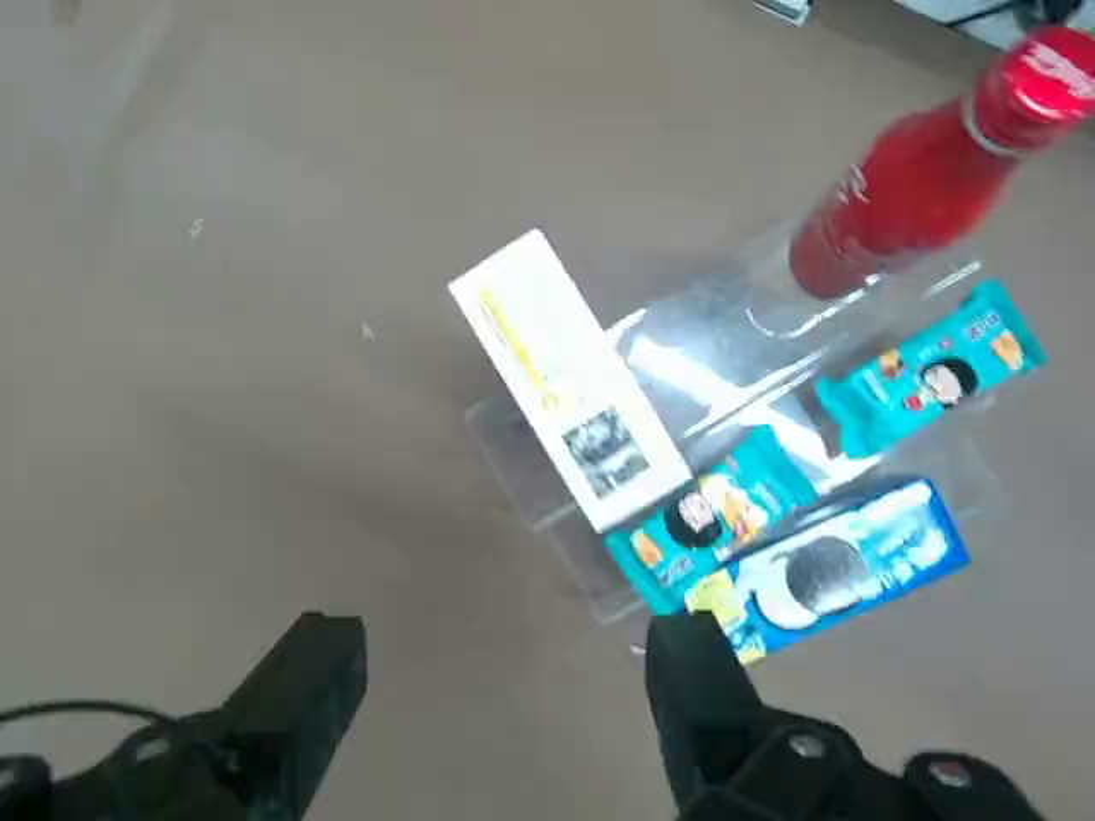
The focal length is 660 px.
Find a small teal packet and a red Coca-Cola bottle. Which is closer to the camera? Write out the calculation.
Small teal packet: pixel (976, 349), depth ≈ 37.5 cm
Red Coca-Cola bottle: pixel (929, 178), depth ≈ 22.4 cm
Comparison: 22.4 < 37.5
Closer to the camera: red Coca-Cola bottle
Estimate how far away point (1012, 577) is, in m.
0.494
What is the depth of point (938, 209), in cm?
23.1
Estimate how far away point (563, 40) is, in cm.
52.5
